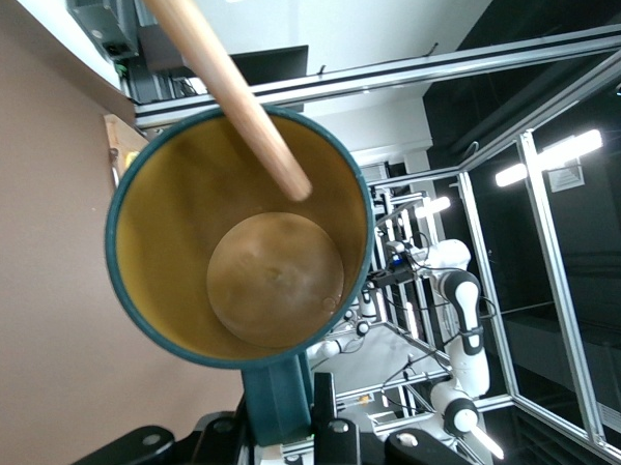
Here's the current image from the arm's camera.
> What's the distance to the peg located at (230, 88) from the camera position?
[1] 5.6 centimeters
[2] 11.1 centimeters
[2]
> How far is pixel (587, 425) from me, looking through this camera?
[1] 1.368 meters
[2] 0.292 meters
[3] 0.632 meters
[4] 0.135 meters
[1]
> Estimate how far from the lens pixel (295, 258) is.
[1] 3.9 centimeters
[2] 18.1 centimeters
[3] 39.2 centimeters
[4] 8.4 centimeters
[2]
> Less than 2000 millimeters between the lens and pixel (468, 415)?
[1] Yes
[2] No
[1]
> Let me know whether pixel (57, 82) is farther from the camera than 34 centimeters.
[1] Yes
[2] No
[1]
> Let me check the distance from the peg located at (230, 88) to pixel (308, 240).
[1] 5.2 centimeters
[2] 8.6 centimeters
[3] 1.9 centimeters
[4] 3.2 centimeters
[2]
